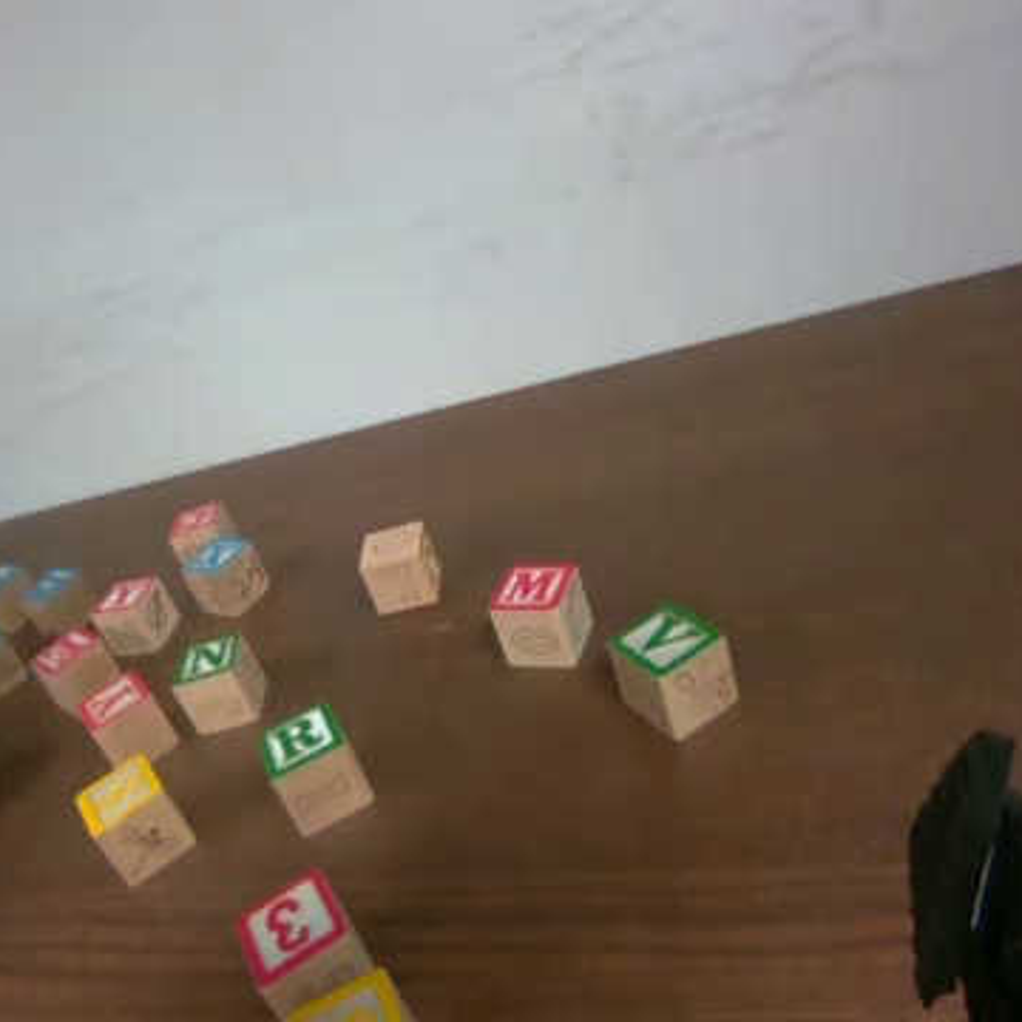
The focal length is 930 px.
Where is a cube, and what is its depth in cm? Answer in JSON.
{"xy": [308, 756], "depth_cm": 33.6}
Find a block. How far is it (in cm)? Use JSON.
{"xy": [674, 671], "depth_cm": 30.8}
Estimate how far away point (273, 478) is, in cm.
64.5
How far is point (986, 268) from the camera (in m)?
0.539
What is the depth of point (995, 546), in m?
0.347
